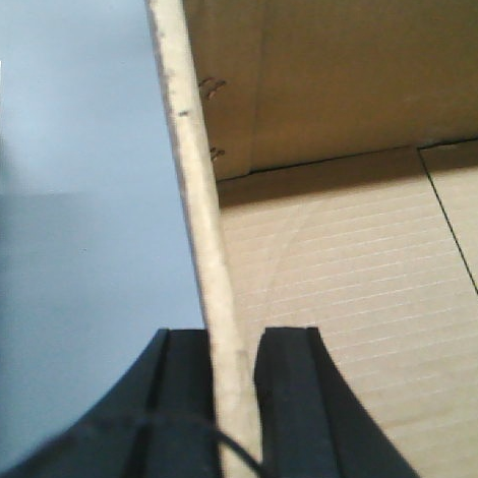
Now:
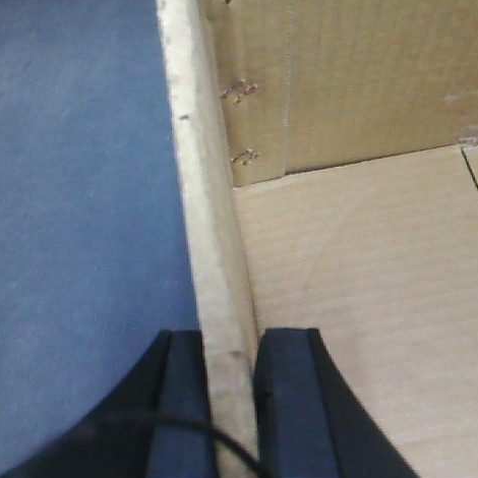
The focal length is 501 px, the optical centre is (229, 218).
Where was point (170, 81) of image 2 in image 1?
[167, 76]
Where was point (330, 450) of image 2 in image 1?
on the gripper
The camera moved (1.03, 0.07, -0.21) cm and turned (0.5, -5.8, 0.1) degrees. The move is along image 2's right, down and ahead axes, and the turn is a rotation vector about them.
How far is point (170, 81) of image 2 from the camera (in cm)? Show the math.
Same point in image 1: (167, 76)
Lens distortion: small
Without the rotation = (167, 76) rotated by (-0.5, 5.8, -0.1) degrees = (218, 82)
Parallax in x = 218 - 170 = 48 px
Pixels from centre = 218 - 229 = -11 px
Depth = (focal length · move right - pixels from centre · move ahead) / parallax = (501 · 1.03 - (-11) · (-0.21)) / 48 = (516.03 - 2.31) / 48 = 513.72 / 48 = 10.7 cm
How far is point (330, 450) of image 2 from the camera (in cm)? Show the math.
Same point in image 1: it moves with the camera, so can't triangulate
Depth by eye ≈ 7.1 cm
